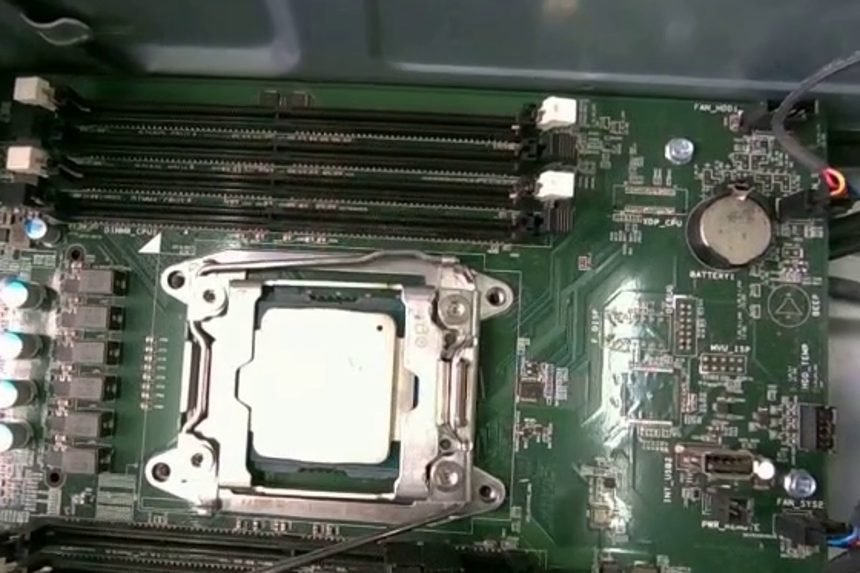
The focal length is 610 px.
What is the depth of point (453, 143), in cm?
17.9
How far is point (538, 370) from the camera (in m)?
0.175
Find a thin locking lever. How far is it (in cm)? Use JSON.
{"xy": [269, 570], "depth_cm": 17.0}
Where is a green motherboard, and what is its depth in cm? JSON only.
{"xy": [621, 334], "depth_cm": 17.5}
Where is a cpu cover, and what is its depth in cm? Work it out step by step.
Pixel: (455, 378)
Edges: (324, 520), (334, 254)
Apparent size = sqrt((334 - 324)^2 + (520 - 254)^2) = 266 px
True size: about 7.5 cm
Distance = focal length * true size / apparent size = 610 * 7.5 / 266 = 17.2 cm
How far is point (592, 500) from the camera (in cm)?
17.2
